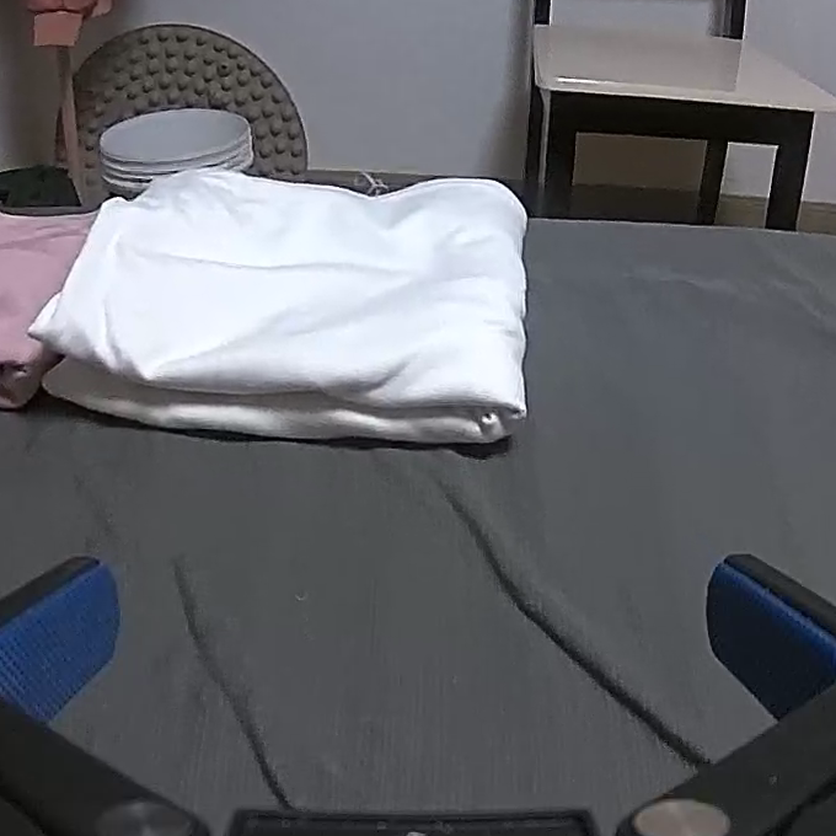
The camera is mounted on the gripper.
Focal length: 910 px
(1) Would you say the long white garment @ (224, 301) is wider than 50 cm?
Solution: no
(2) Would moving the long white garment @ (224, 301) left or right bring it to the horizontal centre of the image?
Solution: right
